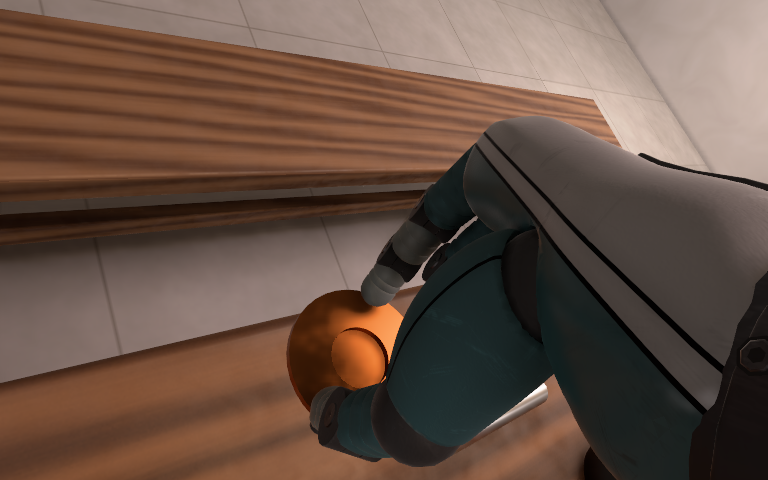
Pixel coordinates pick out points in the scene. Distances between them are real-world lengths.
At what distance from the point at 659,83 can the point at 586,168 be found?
4697 millimetres

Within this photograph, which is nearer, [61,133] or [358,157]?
[61,133]

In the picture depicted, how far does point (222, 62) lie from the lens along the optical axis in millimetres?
932

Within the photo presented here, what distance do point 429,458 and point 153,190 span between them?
0.778m

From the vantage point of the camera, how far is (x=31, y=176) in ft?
2.145

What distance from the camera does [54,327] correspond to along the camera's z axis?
39.06 inches

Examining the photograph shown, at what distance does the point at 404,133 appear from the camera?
1.141m

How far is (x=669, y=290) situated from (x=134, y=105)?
86.9 cm

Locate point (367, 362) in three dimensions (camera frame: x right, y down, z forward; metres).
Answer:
(-0.006, 0.047, 0.193)

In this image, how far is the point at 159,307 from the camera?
112.1cm

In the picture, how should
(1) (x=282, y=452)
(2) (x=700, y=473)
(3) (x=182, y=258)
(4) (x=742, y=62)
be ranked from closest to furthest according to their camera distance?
(2) (x=700, y=473)
(1) (x=282, y=452)
(3) (x=182, y=258)
(4) (x=742, y=62)

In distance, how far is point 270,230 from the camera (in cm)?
137.8

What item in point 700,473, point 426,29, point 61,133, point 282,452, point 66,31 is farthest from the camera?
point 426,29

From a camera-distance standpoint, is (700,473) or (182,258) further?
(182,258)

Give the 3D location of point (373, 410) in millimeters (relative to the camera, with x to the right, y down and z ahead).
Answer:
(-2, 40, 116)

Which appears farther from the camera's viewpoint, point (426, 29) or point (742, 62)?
point (742, 62)

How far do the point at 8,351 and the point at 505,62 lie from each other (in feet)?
8.276

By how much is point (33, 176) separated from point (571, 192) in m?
0.756

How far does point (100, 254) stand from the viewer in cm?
110.3

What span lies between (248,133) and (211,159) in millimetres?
98

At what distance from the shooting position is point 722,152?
12.380 feet

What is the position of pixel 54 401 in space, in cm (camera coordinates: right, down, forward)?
(-19.3, 9.5, 29.3)

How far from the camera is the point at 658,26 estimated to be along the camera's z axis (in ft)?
13.161
